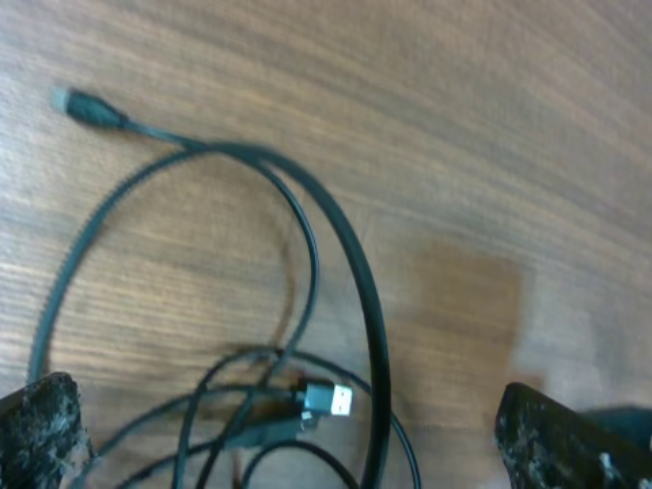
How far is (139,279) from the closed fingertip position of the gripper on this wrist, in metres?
0.10

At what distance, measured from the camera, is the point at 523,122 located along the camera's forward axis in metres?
0.28

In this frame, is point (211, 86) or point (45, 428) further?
point (211, 86)

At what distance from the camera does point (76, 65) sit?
158mm

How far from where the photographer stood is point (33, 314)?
5.94 inches

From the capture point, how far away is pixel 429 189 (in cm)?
24.3

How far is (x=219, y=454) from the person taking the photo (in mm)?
186

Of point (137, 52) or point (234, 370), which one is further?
point (234, 370)

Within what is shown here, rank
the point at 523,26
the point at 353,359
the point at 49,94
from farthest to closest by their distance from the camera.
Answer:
the point at 523,26 > the point at 353,359 > the point at 49,94

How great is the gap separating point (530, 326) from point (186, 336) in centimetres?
21.3

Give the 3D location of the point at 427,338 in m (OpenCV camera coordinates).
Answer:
(0.054, 0.051, 0.242)

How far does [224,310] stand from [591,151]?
0.27 metres

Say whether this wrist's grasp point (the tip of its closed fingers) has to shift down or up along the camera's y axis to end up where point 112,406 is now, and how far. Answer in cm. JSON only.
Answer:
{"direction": "down", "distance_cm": 2.9}

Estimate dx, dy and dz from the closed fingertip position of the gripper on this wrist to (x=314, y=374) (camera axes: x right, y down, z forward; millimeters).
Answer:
(2, 27, 114)

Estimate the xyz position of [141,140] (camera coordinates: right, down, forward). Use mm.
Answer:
(-73, -41, 169)

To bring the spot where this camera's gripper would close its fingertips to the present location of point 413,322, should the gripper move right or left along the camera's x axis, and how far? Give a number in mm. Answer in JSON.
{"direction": "right", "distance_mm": 54}

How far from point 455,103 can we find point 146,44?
16.5 centimetres

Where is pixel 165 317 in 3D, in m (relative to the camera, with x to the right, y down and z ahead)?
(-0.065, 0.029, 0.174)

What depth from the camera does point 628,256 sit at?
337 mm

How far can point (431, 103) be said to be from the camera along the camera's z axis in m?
0.24

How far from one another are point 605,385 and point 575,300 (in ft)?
0.23

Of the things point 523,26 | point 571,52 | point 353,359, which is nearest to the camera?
point 353,359

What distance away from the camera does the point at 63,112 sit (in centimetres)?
15.5

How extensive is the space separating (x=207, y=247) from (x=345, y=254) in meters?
0.07

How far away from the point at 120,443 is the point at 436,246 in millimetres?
179

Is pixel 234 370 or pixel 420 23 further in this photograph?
pixel 420 23

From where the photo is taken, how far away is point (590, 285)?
314mm
